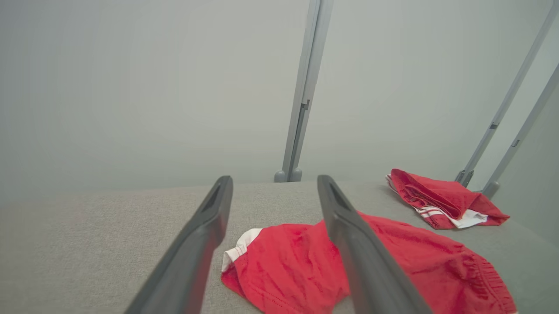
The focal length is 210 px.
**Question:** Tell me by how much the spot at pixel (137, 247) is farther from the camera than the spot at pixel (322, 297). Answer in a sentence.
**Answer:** The distance from the camera to the spot at pixel (137, 247) exceeds that to the spot at pixel (322, 297) by 6.1 centimetres.

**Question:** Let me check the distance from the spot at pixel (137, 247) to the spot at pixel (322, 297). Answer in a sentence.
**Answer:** The spot at pixel (137, 247) and the spot at pixel (322, 297) sit about 23.6 centimetres from each other.

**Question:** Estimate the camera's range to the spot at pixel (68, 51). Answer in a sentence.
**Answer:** The depth of the spot at pixel (68, 51) is 45.9 centimetres.

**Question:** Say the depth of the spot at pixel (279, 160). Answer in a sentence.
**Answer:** The photo places the spot at pixel (279, 160) at a depth of 77.2 centimetres.

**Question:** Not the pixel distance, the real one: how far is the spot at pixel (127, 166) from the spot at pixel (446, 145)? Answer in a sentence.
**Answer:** Measured point to point, the spot at pixel (127, 166) and the spot at pixel (446, 145) are 129.7 centimetres apart.

